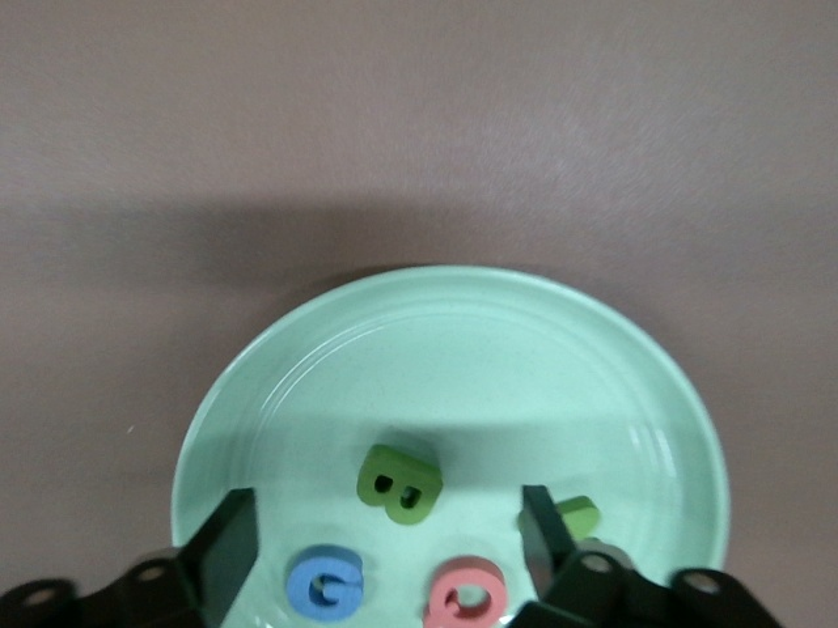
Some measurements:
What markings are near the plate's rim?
Thin concentric ridges
how much do we translate the arm in the plane normal to the approach direction to target the mint plate located at (445, 329)
A rough figure will do. Use a full sentence.
The in-plane displacement between the gripper axis and the mint plate located at (445, 329) amounts to 2 centimetres right and 5 centimetres up.
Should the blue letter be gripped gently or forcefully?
Gently
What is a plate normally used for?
It is normally used for serving or holding food.
What's the depth of the mint plate located at (445, 329) in this frame? A rough figure will do. Use a full sentence.
The depth of the mint plate located at (445, 329) is 18 centimetres.
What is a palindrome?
A palindrome is a word or phrase that reads the same forwards and backwards.
